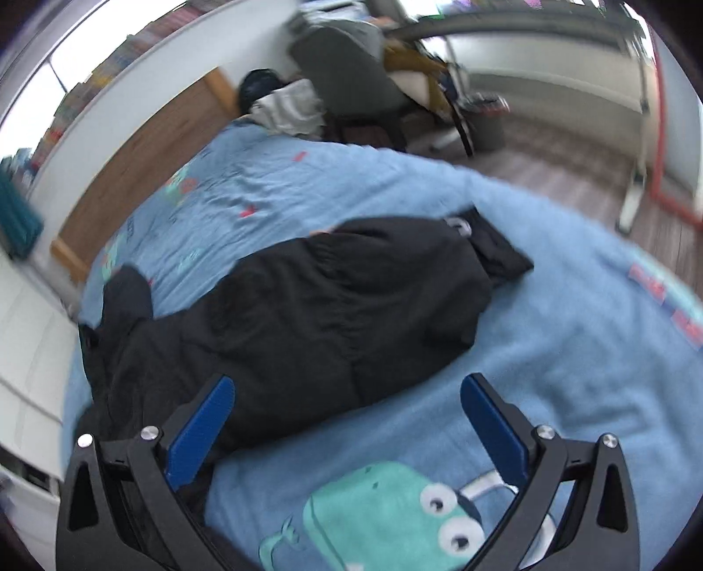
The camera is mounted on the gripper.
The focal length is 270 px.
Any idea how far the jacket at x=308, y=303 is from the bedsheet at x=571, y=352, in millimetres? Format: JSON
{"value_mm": 183}
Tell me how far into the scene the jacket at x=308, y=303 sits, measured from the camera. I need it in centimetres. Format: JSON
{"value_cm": 18.3}
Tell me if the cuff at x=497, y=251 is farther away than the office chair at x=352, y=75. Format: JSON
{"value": false}
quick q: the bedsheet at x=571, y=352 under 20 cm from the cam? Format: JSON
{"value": true}
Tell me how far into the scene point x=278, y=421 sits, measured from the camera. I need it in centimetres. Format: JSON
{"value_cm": 15.9}
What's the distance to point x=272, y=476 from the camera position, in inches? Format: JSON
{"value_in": 6.4}
